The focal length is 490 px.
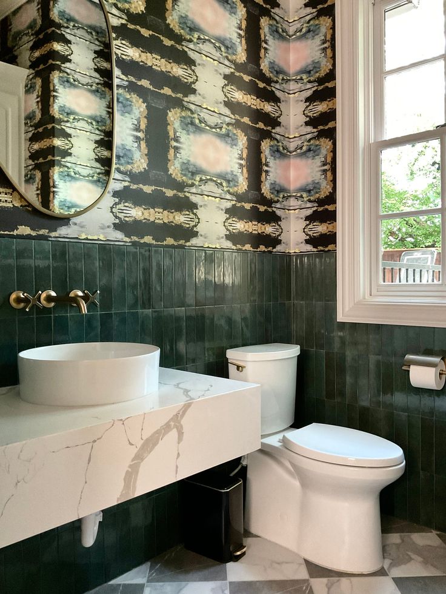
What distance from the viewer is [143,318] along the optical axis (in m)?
1.87

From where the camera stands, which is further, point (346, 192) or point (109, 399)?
point (346, 192)

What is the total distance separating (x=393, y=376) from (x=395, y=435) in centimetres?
27

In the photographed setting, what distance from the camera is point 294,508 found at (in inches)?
78.7

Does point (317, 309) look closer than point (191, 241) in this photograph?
No

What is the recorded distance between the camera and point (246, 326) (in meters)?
2.34

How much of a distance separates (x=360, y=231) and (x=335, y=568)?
1.43m

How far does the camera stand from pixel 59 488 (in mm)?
1026

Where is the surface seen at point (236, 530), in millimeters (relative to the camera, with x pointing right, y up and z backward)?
(55, -934, -1950)

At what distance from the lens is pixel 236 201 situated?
229cm

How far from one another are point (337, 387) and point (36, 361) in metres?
1.56

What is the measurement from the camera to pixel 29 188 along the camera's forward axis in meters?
1.55

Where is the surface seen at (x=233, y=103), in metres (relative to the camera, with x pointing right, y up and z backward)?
(0.05, 0.90, -2.27)

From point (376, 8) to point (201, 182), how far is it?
1.21 metres

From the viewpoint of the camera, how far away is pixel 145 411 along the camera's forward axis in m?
1.20

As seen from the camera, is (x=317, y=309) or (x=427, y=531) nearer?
(x=427, y=531)

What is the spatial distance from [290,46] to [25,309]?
6.48 feet

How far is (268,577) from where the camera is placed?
5.87ft

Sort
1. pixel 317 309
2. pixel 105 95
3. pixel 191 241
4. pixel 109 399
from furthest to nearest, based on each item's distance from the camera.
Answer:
pixel 317 309 → pixel 191 241 → pixel 105 95 → pixel 109 399

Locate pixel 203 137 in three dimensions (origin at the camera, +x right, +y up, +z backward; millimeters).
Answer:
(-86, 697, -2123)

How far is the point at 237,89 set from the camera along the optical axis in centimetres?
229

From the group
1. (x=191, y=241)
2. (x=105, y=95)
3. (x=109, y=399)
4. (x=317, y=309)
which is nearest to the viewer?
(x=109, y=399)

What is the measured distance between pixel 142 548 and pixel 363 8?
2.55 meters
